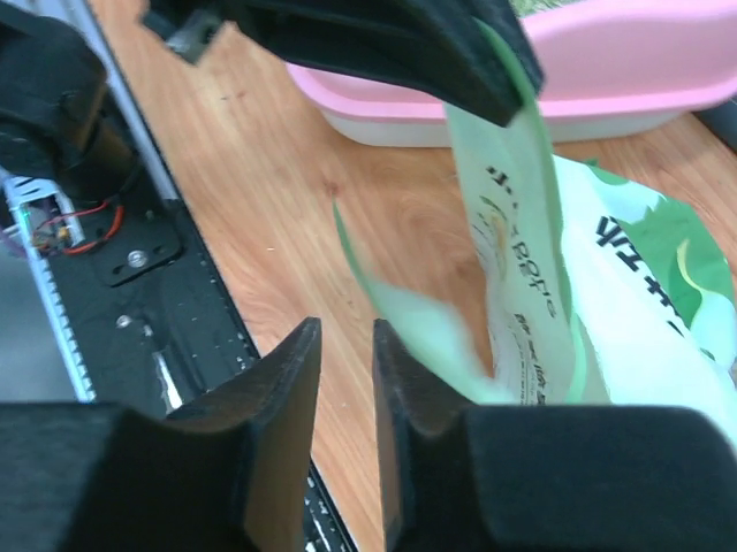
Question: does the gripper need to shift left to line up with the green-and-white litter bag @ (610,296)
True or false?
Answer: false

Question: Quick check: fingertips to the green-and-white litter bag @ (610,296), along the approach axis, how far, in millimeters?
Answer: 27 millimeters

